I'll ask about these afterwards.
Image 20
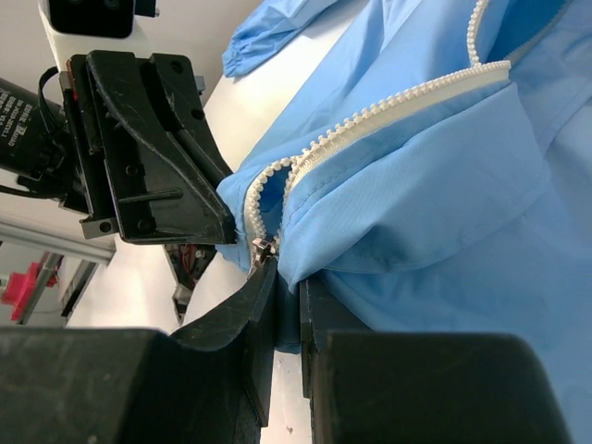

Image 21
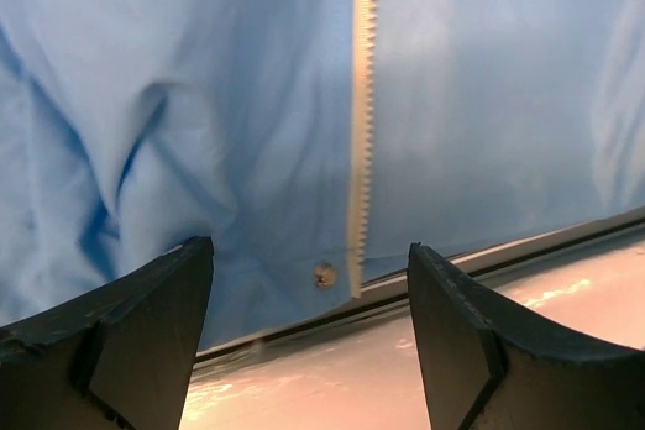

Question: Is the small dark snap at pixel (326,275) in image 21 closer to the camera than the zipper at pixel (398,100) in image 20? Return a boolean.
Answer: false

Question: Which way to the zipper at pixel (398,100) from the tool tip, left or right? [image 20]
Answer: right

